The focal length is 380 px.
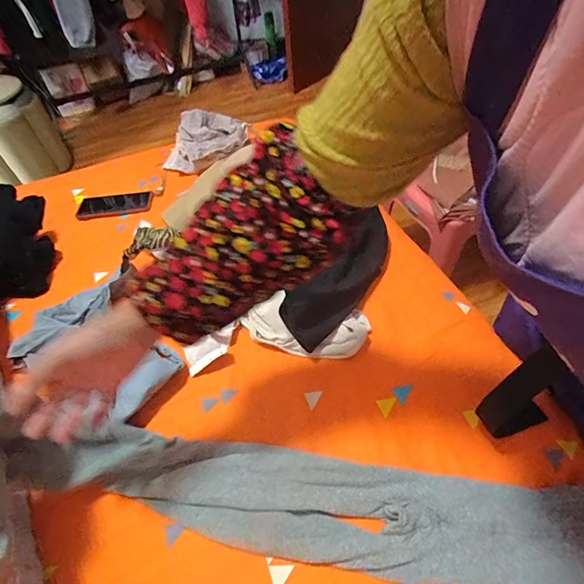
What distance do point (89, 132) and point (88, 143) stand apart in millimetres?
80

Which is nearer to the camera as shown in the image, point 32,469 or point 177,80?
point 32,469

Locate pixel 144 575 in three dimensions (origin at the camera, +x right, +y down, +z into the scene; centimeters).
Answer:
(-16.9, 32.6, 43.2)

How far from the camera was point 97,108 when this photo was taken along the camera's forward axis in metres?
2.00

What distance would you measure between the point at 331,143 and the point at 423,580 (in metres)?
0.45

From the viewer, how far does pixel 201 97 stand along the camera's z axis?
2.24 meters

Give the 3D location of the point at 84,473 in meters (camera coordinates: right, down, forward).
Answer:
(-0.253, 0.222, 0.459)

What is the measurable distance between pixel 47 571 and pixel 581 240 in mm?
621

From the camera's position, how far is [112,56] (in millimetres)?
1825

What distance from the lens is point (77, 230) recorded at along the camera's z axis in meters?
0.78

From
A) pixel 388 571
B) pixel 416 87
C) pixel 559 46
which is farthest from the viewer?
pixel 388 571

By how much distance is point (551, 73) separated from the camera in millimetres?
164

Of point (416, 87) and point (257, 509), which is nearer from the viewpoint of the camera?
point (416, 87)

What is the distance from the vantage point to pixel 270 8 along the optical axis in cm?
219.2

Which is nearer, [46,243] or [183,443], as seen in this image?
[183,443]

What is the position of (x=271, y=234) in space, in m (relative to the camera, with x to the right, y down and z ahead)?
(-0.017, -0.048, 0.314)

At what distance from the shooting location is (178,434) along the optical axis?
51.3 centimetres

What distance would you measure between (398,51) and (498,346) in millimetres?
522

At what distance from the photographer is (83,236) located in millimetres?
775

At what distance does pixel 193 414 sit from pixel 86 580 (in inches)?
8.35

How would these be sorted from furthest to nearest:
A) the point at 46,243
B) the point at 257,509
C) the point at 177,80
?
the point at 177,80
the point at 46,243
the point at 257,509

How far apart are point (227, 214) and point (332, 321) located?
1.062ft

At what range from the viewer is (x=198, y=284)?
0.34 metres
